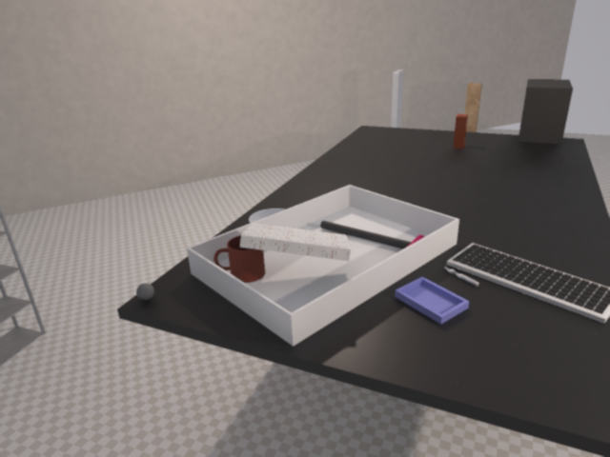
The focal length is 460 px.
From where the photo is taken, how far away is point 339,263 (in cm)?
120.8

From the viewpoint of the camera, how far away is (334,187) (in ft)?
5.642

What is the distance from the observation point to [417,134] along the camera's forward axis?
2.339 metres

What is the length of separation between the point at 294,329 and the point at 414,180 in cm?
101.3

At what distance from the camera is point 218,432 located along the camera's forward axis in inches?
61.36

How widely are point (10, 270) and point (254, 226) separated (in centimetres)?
135.1

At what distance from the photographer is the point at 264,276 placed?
116.3 cm

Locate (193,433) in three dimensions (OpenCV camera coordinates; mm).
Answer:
(-376, 690, 1559)

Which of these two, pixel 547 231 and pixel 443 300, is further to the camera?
pixel 547 231

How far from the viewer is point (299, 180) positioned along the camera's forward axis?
70.89 inches

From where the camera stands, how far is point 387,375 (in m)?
0.842

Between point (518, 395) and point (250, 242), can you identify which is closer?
point (518, 395)

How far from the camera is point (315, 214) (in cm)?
144.5

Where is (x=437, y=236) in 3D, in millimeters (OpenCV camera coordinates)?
(343, 21, 1198)

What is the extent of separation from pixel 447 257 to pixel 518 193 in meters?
0.550

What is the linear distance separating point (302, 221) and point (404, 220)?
306 millimetres

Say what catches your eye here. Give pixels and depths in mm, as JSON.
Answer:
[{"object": "tray", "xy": [432, 300], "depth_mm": 1042}, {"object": "keyboard", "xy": [536, 281], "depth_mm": 1068}, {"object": "book", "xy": [296, 241], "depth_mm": 1033}, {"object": "mug", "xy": [243, 261], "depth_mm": 1113}]

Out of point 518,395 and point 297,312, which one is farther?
point 297,312
